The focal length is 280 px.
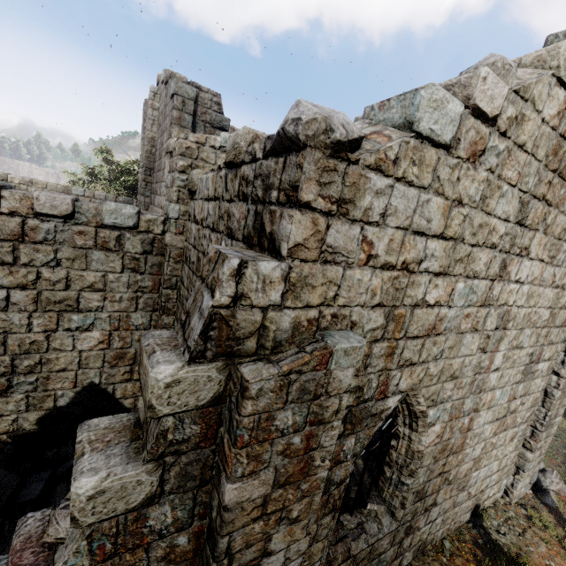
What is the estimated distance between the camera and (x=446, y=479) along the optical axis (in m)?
6.23

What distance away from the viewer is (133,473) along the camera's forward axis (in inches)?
93.7

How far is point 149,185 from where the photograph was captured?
1398 cm

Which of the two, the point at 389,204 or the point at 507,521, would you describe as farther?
the point at 507,521

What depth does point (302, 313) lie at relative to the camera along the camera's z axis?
2.85m

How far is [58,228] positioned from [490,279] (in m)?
8.05

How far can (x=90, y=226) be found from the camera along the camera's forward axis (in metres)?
5.90

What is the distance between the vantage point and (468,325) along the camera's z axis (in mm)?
4793

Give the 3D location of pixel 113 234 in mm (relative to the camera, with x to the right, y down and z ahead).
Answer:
(-3675, -1046, 6141)

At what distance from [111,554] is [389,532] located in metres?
5.32

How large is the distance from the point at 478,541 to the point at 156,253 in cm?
1070

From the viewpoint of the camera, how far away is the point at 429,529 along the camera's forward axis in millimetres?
6547

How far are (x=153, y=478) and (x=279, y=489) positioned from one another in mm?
1254

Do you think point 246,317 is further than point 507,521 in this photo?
No

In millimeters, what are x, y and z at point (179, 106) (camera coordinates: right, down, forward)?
(-3470, -5942, 9531)

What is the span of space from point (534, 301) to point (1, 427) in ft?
38.2

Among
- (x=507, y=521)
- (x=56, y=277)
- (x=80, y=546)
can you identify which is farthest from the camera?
(x=507, y=521)

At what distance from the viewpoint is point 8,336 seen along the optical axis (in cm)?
573

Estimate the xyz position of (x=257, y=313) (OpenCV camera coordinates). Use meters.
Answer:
(-0.23, 0.28, 2.57)

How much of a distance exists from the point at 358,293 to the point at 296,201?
132 centimetres

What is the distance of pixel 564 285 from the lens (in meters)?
6.48

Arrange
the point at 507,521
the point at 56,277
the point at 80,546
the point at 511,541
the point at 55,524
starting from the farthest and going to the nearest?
1. the point at 507,521
2. the point at 511,541
3. the point at 56,277
4. the point at 55,524
5. the point at 80,546

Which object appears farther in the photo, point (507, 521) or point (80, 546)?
point (507, 521)
